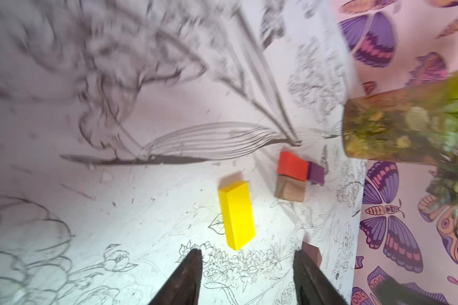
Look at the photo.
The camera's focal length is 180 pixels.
**If motion from the yellow rectangular block seen at x=235, y=194's position to the purple block seen at x=317, y=171's position continued one more equal step, would it end up to the right or left of the purple block seen at x=317, y=171?
A. right
B. left**
A. right

**If this image were shown on a transparent display and viewed from its back, is the purple block seen at x=317, y=171 to the right or left of the yellow rectangular block seen at x=235, y=194?
A. left
B. right**
A. left

**Viewing the camera frame through a mirror by mistake, on which side of the gripper would the plain-wood block seen at x=290, y=188 seem to be, right or left?
A. left
B. right**
A. left

